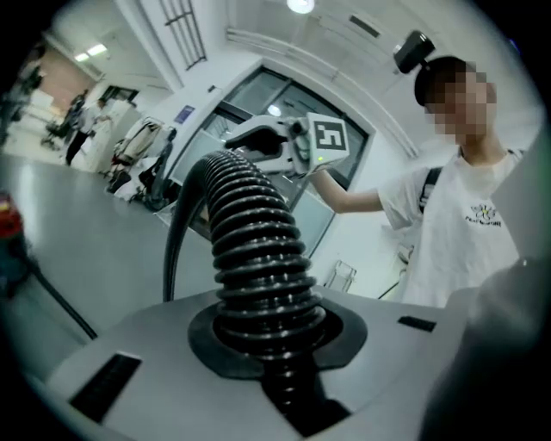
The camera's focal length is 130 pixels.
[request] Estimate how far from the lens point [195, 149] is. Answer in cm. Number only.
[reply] 228.1
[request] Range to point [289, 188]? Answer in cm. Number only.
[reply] 253.3
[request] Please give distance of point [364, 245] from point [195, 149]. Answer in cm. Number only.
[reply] 416.8
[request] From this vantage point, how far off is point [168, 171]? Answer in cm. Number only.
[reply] 213.2
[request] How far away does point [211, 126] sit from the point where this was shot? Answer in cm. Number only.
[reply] 233.9
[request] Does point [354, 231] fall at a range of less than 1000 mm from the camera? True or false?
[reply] False
